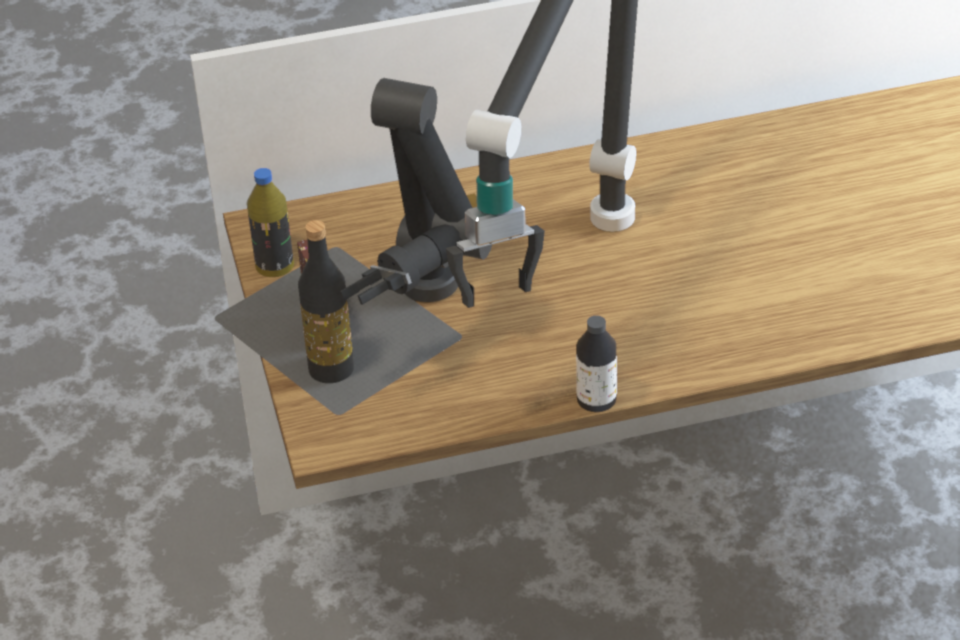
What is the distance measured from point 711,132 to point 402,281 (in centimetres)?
90.2

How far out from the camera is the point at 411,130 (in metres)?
3.401

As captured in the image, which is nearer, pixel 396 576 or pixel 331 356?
pixel 331 356

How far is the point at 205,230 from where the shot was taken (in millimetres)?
5200

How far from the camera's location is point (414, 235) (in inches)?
142.44

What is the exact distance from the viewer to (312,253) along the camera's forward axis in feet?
11.156

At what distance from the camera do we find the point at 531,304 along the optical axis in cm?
368.1

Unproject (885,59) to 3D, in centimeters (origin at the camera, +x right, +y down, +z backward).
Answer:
(77.2, -49.6, -412.4)

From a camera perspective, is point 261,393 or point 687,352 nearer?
point 687,352

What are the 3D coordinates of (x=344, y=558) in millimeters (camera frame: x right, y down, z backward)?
(-275, 483, -4388)

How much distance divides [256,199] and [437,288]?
34.1cm

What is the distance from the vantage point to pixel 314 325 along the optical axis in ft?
11.389

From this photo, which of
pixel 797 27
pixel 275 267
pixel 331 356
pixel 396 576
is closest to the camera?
pixel 331 356

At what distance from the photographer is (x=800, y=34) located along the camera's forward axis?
403.4cm

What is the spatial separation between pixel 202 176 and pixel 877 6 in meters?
1.960

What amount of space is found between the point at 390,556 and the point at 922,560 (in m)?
1.067

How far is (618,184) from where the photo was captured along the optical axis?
376.7cm

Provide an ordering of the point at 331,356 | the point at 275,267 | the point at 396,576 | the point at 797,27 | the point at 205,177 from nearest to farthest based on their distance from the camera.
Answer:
1. the point at 331,356
2. the point at 275,267
3. the point at 797,27
4. the point at 396,576
5. the point at 205,177

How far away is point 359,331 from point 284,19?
239.8 centimetres

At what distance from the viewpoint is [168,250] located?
16.890ft

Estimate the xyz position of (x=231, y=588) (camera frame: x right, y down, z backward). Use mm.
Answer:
(-498, 538, -4339)

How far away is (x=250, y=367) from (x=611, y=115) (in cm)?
96.1

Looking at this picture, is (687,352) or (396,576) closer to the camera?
(687,352)
